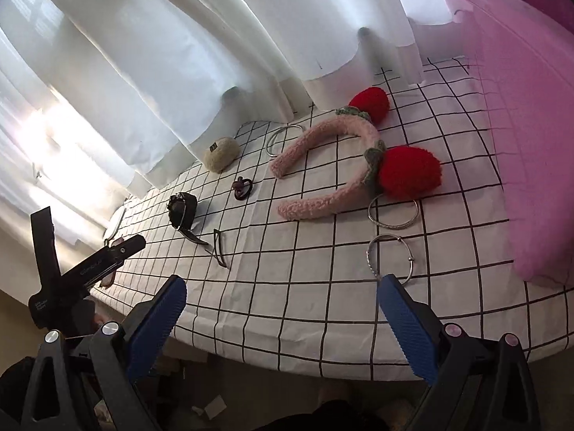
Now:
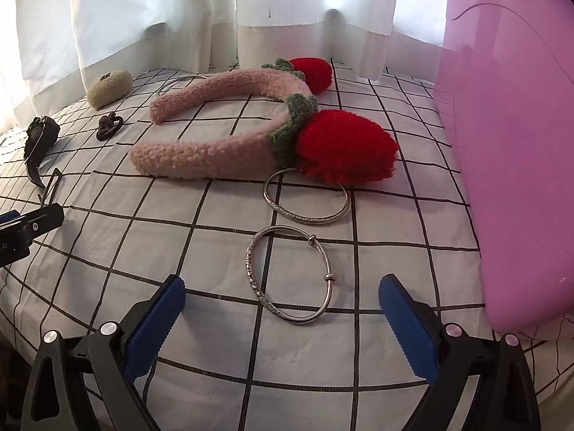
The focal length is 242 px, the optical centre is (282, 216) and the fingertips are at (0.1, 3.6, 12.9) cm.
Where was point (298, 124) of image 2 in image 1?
[375, 168]
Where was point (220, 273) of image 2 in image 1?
[354, 269]
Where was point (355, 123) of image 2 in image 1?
[409, 155]
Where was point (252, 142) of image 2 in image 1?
[352, 188]
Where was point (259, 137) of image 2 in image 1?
[356, 185]
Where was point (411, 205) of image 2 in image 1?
[459, 198]
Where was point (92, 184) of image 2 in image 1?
[253, 234]
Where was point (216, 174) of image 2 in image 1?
[337, 211]
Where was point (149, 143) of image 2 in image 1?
[288, 201]
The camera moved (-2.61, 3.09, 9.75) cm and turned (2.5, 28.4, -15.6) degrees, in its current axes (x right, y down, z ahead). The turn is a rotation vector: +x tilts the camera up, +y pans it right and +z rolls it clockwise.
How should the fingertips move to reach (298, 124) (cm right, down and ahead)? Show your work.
Match in image 1: (375, 168)
Lens distortion: small
Corrected for the turn = (375, 168) rotated by (-2.5, -28.4, 15.6) degrees = (259, 191)
Parallax in y = 191 - 124 = 67 px
Pixels from centre = 191 - 216 = -25 px
Depth = (focal length · move down - pixels from centre · move ahead) / parallax = (242 · 3.09 - (-25) · 9.75) / 67 = (747.78 - (-243.75)) / 67 = 991.53 / 67 = 14.8 cm
Right of the camera ≈ 1.0 cm
Down from the camera ≈ -5.9 cm
From the fingertips = (right, down, depth) - fingertips = (1.0, -5.9, 14.8) - (0.1, 3.6, 12.9) = (0.9, -9.5, 1.9) cm
If I closed now, would that point be between the fingertips? no
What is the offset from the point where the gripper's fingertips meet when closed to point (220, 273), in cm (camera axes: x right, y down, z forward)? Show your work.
Match in image 1: (354, 269)
Lens distortion: small
Corrected for the turn = (354, 269) rotated by (-2.5, -28.4, 15.6) degrees = (214, 281)
Parallax in y = 281 - 273 = 8 px, too small to triangulate
Depth by eye ≈ 11.7 cm
Right of the camera ≈ -3.1 cm
Down from the camera ≈ 2.9 cm
From the fingertips = (right, down, depth) - fingertips = (-3.1, 2.9, 11.7) - (0.1, 3.6, 12.9) = (-3.2, -0.7, -1.2) cm
If I closed now, would that point be between the fingertips? maybe
